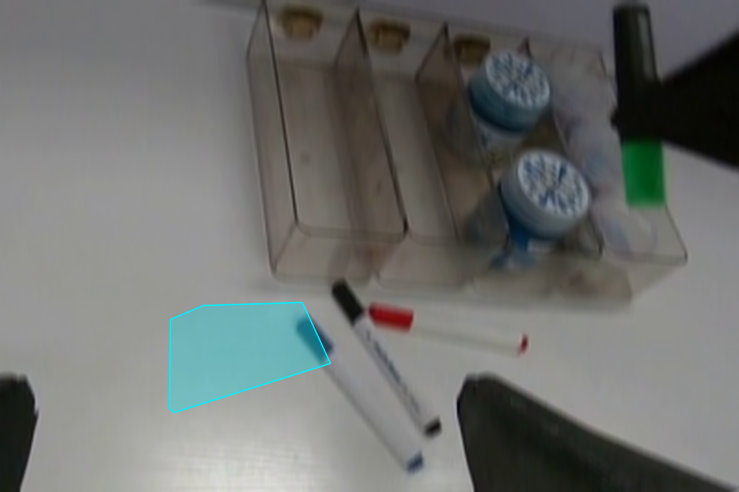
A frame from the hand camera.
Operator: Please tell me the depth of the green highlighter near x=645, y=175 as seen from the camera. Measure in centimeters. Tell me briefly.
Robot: The camera is 35.9 centimetres from the green highlighter near x=645, y=175.
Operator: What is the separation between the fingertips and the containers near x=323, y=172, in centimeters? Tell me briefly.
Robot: The containers near x=323, y=172 is 43.8 centimetres away.
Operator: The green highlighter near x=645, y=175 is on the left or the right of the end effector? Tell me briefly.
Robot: Right, that's it.
